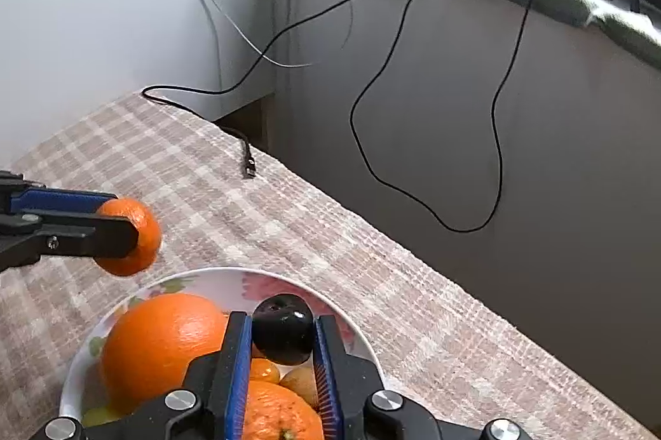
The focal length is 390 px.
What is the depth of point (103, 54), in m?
0.430
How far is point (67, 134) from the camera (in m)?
0.411
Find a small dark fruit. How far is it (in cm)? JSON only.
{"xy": [283, 319], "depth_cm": 12.0}
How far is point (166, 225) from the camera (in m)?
0.312
